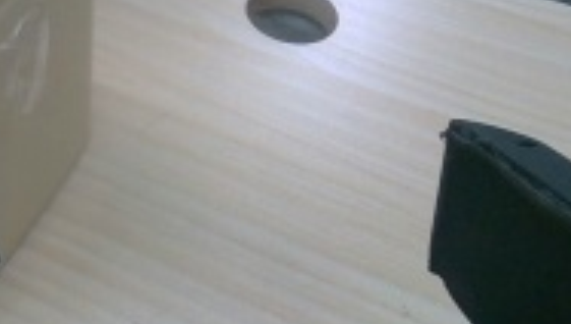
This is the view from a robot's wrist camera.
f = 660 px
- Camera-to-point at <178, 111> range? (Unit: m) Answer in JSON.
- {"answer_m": 0.306}
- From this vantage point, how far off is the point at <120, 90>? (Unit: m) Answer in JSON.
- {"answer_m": 0.306}
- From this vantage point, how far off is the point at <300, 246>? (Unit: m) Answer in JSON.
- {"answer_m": 0.277}
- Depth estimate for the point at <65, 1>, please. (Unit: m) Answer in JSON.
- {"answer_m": 0.199}
